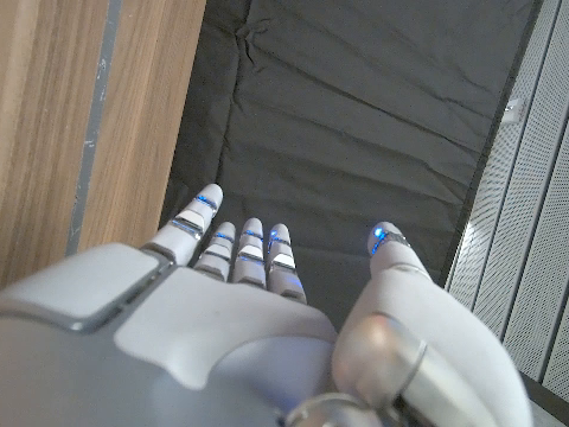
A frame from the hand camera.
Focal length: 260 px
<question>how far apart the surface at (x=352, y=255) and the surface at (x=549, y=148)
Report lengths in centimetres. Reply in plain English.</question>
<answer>The distance is about 132.4 cm.</answer>
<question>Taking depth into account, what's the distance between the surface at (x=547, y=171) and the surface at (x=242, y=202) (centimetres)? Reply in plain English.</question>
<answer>About 155.4 cm, straight-line.</answer>
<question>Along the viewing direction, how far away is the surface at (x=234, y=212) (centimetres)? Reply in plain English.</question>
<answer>Around 62.9 cm.</answer>
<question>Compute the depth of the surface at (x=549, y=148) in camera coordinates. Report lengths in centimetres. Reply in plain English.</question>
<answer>Approximately 125.4 cm.</answer>
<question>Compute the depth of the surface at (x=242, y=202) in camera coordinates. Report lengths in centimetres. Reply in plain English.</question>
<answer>Estimated at 63.0 cm.</answer>
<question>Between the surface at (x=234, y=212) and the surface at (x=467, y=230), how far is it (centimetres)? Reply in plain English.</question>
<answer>About 161.4 cm.</answer>
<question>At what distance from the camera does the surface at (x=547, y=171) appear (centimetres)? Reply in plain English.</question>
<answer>Close to 124.1 cm.</answer>
